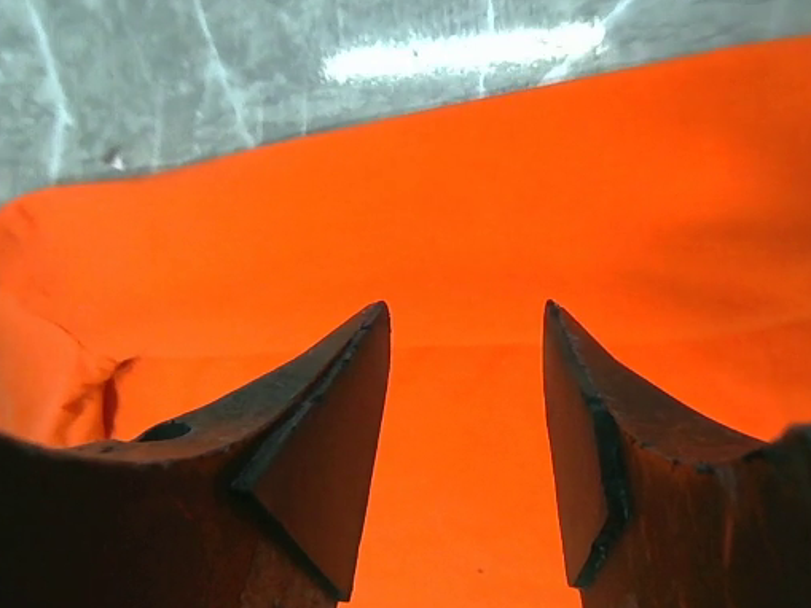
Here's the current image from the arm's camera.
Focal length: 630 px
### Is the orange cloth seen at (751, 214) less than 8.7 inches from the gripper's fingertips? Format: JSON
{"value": true}

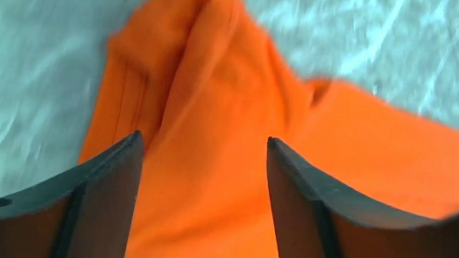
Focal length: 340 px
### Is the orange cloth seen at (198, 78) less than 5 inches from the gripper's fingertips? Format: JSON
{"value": true}

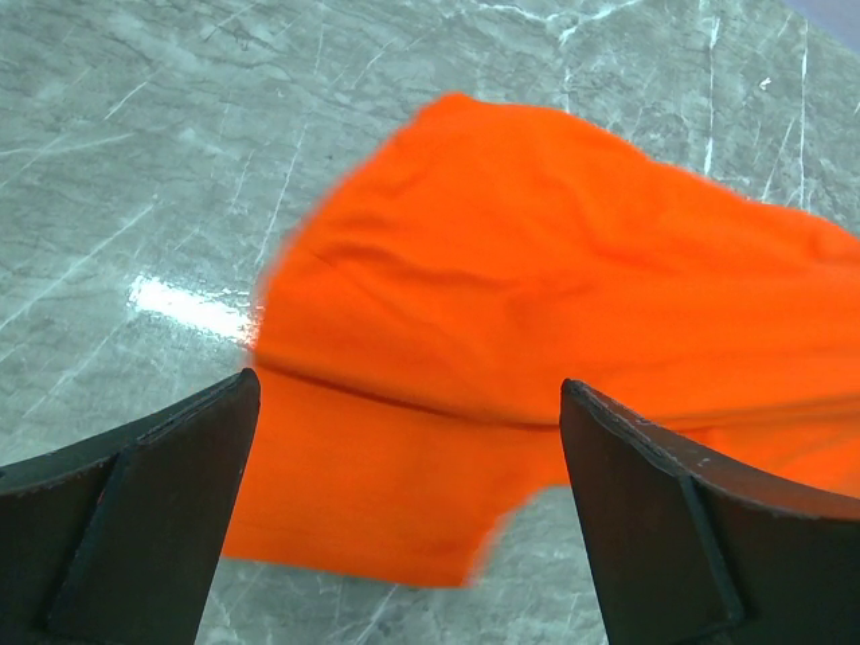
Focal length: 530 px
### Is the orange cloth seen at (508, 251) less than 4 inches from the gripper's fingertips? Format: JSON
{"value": false}

